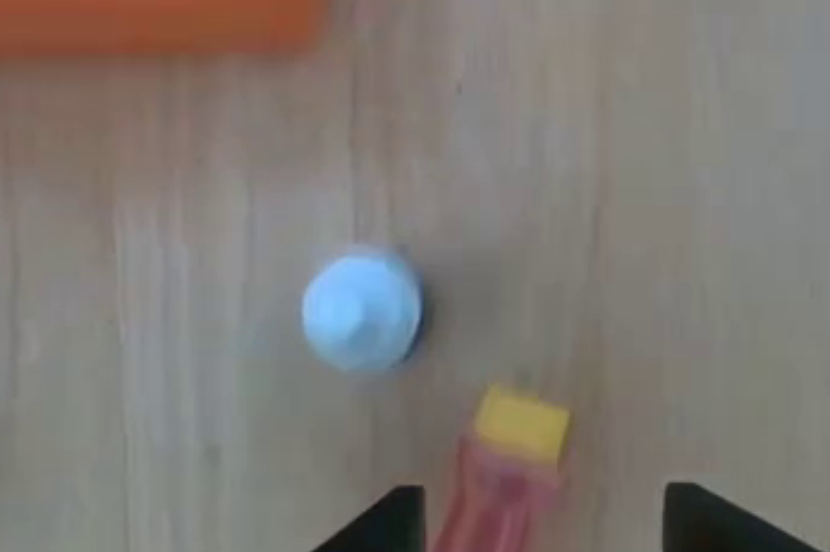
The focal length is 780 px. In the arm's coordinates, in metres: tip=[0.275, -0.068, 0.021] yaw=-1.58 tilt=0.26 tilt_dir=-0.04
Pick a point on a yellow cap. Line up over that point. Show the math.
Yellow cap: pixel (522, 426)
Where the gripper would land: (526, 473)
Offset right in the image ≈ 0.000 m
Offset up in the image ≈ 0.008 m
Image right, in the arm's axes = (cos(yaw), sin(yaw)) = (cos(-1.58), sin(-1.58)) = (-0.009, -1.000)
Image up, in the arm's axes = (-sin(yaw), cos(yaw)) = (1.000, -0.009)
Move = offset right × image right + offset up × image up = 0.000 × (-0.009, -1.000) + 0.008 × (1.000, -0.009) = (0.008, 0.000) m
Target = tip + move = (0.275, -0.068) + (0.008, 0.000) = (0.283, -0.068) m
Length of the move = √(0.008² + 0.000²) = 0.008 m
Lined up before the move (within 0.02 m)? 0.008 < 0.02, so yes
